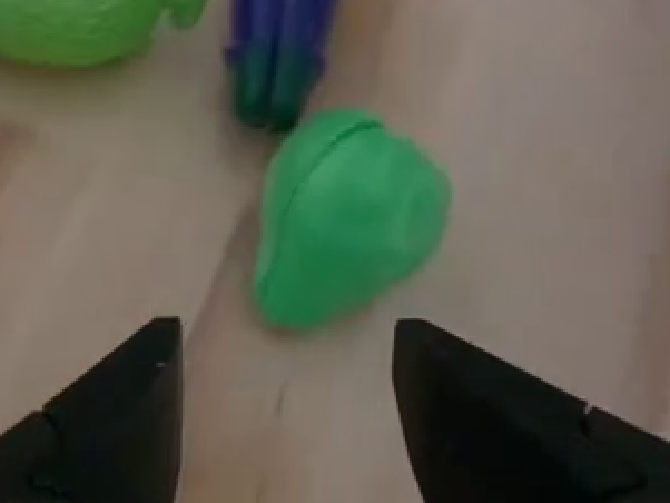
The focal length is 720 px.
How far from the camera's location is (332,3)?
22.1 cm

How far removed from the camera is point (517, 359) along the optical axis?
0.739 ft

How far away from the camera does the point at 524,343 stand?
0.227m

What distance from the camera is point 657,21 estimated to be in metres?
0.276

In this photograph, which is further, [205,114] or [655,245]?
[655,245]

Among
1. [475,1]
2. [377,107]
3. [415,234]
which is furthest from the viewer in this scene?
[475,1]

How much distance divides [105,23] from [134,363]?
139 millimetres

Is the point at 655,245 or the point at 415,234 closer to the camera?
the point at 415,234

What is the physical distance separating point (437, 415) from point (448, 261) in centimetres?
14.0

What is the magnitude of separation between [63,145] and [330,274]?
9.3cm

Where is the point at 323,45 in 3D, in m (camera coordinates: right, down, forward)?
(-0.004, -0.062, 0.218)

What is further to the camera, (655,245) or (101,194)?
(655,245)

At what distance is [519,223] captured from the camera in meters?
0.239

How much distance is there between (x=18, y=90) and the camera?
0.694 feet

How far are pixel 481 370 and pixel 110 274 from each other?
0.141 metres

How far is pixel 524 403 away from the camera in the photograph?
7.9 cm

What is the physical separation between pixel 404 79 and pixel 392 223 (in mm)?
83

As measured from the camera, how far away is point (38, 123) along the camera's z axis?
0.689 ft

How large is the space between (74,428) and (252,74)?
0.503 ft

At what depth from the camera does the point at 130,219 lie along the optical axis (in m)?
0.209

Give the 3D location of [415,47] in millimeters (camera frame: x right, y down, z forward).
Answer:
(26, -69, 250)

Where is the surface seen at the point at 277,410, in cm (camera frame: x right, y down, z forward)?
(-1.7, 4.5, 20.4)

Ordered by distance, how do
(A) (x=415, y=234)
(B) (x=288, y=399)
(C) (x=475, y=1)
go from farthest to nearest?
(C) (x=475, y=1), (B) (x=288, y=399), (A) (x=415, y=234)
